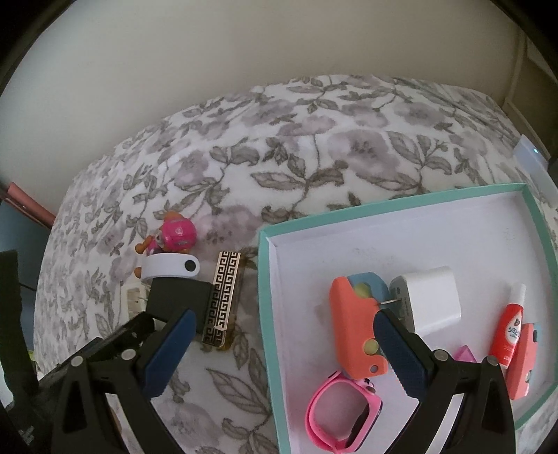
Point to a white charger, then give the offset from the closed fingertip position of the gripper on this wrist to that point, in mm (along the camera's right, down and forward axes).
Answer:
(428, 297), offset (88, -5, -23)

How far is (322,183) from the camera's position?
193 millimetres

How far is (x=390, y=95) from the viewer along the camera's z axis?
22.4cm

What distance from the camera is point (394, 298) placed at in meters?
0.124

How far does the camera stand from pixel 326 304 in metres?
0.152

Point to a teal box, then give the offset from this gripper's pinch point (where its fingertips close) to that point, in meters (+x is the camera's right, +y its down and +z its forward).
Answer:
[268,297], offset (-0.011, -0.002, 0.013)

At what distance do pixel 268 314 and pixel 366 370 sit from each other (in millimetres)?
74

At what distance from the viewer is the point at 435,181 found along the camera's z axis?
167mm

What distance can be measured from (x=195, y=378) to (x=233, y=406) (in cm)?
4.2

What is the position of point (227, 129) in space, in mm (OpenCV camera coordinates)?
(-79, -166, 266)

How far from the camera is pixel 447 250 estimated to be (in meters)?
0.139

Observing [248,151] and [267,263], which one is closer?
[267,263]

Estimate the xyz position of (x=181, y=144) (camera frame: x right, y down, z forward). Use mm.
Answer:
(-161, -160, 285)

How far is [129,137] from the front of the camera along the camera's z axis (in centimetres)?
39.2

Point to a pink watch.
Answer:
(335, 412)

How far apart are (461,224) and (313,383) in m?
0.182

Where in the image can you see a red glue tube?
(509,331)

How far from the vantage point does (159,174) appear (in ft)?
0.885

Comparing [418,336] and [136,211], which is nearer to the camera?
[418,336]

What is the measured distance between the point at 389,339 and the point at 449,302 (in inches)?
2.36

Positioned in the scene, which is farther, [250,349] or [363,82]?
[363,82]
